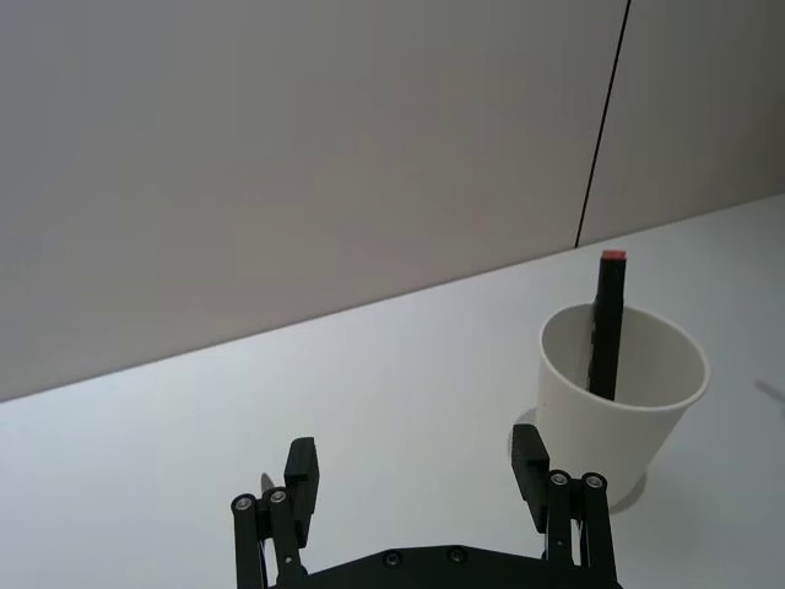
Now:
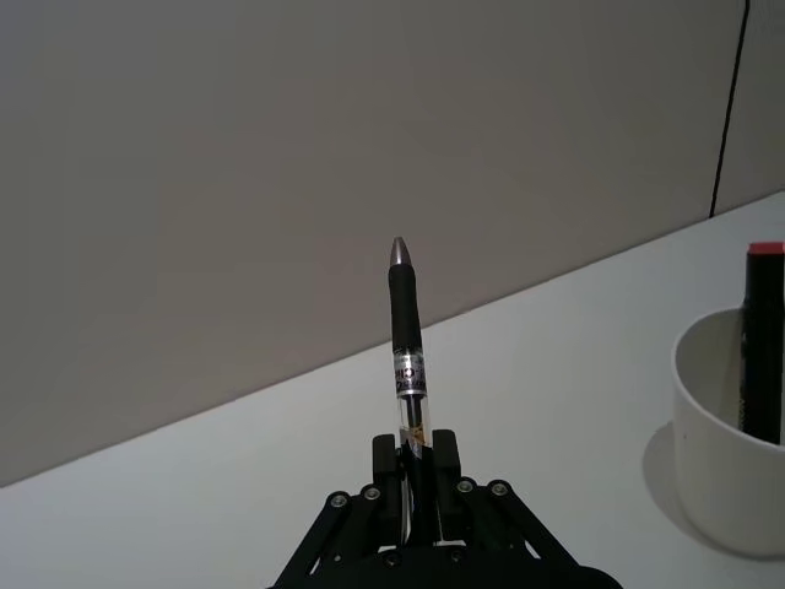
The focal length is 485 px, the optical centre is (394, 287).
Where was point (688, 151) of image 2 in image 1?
[562, 188]
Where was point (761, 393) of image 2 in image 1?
[603, 371]
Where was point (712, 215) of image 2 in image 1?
[576, 246]
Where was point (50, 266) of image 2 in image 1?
out of view
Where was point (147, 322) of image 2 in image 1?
[29, 279]
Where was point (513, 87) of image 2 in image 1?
[427, 105]
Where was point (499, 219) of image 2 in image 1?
[403, 222]
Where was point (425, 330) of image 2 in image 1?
[323, 320]
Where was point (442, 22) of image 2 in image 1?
[373, 34]
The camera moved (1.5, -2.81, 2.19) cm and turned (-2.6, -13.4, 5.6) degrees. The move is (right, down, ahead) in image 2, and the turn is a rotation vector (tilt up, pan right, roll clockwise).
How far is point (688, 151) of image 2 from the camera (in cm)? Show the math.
Match in image 1: (562, 188)
Lens distortion: small
Corrected for the turn = (562, 188) rotated by (2.6, 13.4, -5.6) degrees = (692, 127)
Parallax in y = 127 - 151 = -24 px
Pixels from centre = 127 - 287 = -160 px
Depth = (focal length * move down - pixels from centre * move ahead) / parallax = (485 * (-2.81) - (-160) * 2.19) / (-24) = (-1362.85 - (-350.4)) / (-24) = -1012.45 / (-24) = 42.2 cm
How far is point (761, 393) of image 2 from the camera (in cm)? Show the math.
Match in image 1: (603, 371)
Lens distortion: small
Corrected for the turn = (603, 371) rotated by (2.6, 13.4, -5.6) degrees = (761, 329)
Parallax in y = 329 - 393 = -64 px
Pixels from centre = 329 - 287 = 42 px
Depth = (focal length * move down - pixels from centre * move ahead) / parallax = (485 * (-2.81) - 42 * 2.19) / (-64) = (-1362.85 - 91.98) / (-64) = -1454.83 / (-64) = 22.7 cm
